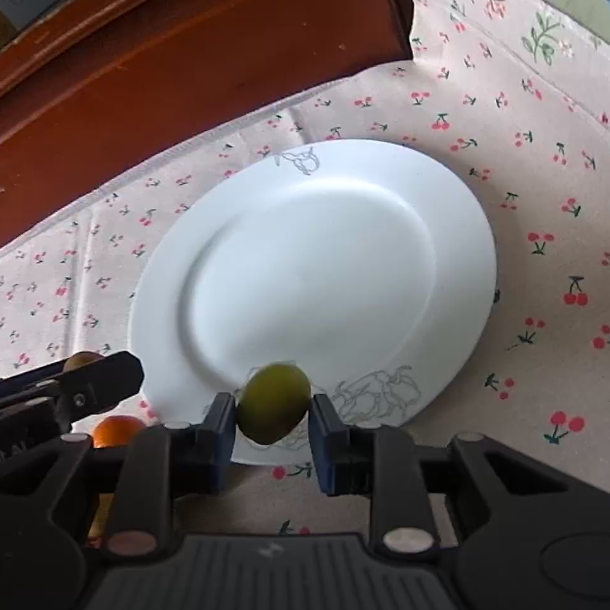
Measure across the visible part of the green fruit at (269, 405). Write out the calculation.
Physical size ≈ 2.7 cm
Opposite edges: (244, 433), (302, 371)
Size in pixels = √((302 - 244)² + (433 - 371)²) = 85 px
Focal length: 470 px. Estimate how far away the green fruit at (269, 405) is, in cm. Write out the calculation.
Depth = focal length · physical size / size in pixels = 470 · 2.7 / 85 = 14.9 cm
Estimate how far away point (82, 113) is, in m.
0.33
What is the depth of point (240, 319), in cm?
25.2
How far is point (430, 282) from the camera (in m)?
0.22
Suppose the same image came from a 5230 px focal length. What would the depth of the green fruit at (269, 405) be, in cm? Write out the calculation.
Depth = focal length · physical size / size in pixels = 5230 · 2.7 / 85 = 166.1 cm
